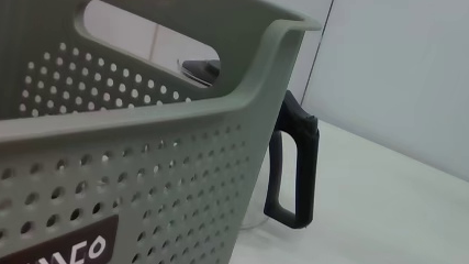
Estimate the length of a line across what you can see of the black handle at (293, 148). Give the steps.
True size ≈ 10.1 cm
Edges: (287, 225), (297, 102)
Size in pixels = √((297 − 287)² + (225 − 102)²) = 123 px
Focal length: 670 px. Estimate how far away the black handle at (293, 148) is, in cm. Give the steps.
Depth = focal length × true size ÷ size in pixels = 670 × 10.1 ÷ 123 = 55.0 cm
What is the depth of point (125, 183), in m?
0.252
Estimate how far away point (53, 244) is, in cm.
22.9
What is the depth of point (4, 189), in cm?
20.0
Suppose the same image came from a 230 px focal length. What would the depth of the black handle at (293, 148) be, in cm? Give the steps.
Depth = focal length × true size ÷ size in pixels = 230 × 10.1 ÷ 123 = 18.9 cm
